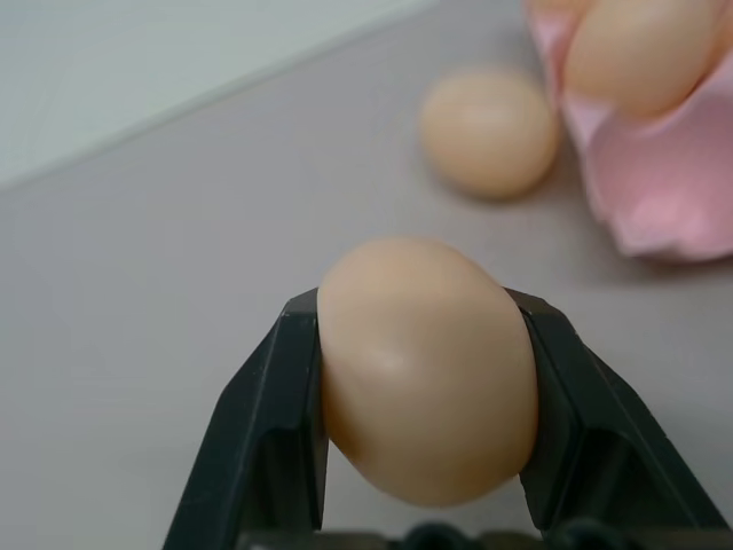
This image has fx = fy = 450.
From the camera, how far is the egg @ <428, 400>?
6.6 cm.
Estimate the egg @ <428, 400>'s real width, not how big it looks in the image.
3.3 cm.
